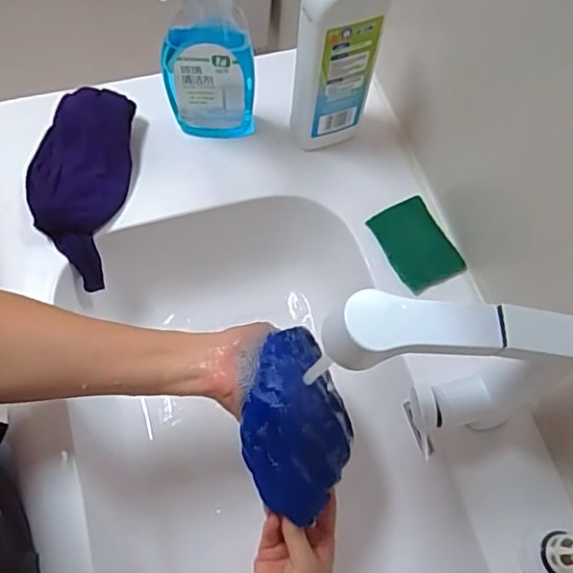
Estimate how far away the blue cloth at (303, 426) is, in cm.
51.6
